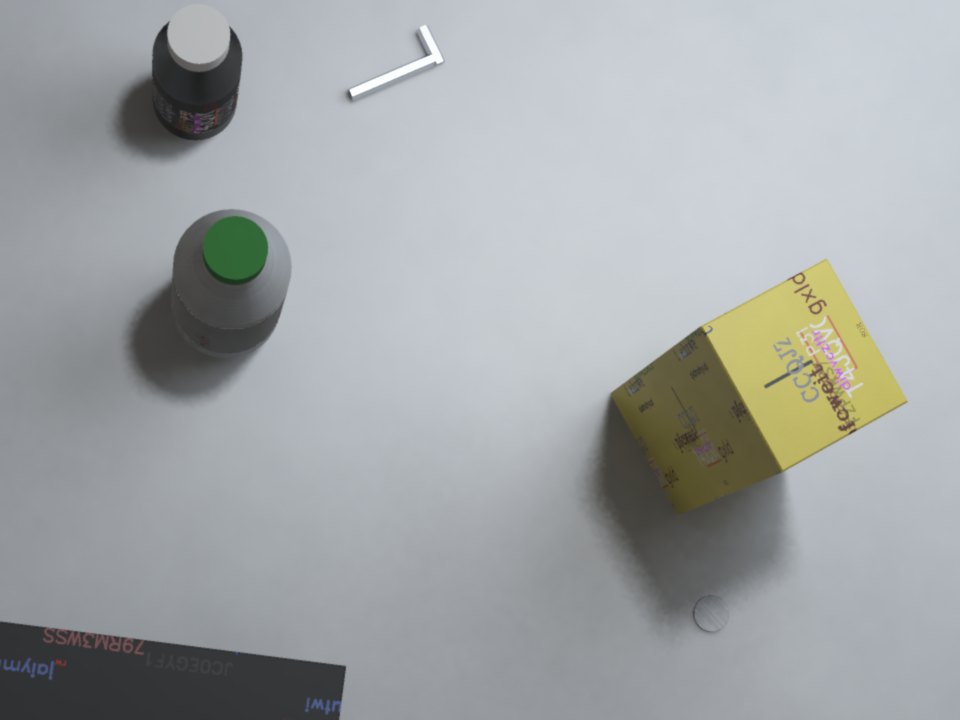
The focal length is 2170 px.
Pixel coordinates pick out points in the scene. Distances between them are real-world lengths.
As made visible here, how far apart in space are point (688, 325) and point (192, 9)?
0.319m

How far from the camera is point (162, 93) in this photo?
3.578 feet

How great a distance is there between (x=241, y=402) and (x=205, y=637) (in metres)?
0.123

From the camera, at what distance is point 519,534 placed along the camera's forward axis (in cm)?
113.9

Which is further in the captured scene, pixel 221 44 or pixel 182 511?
pixel 182 511

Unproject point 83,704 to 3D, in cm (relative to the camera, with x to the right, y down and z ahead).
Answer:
(-16.4, 14.2, 89.8)

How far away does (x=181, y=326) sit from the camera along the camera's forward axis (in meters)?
1.108

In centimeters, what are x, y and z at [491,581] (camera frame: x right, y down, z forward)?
(0.6, 11.6, 113.3)

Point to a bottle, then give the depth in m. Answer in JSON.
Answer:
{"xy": [229, 282], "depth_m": 1.007}

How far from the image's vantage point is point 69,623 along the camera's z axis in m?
1.098

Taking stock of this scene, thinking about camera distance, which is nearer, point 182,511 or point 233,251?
point 233,251

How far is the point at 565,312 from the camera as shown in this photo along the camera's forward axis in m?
1.163

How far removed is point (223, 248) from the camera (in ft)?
3.286

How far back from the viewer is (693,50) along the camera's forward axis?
3.933 ft

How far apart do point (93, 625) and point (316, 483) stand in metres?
0.134

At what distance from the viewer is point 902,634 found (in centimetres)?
116.1

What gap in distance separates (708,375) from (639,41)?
10.83 inches

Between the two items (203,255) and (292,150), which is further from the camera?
(292,150)
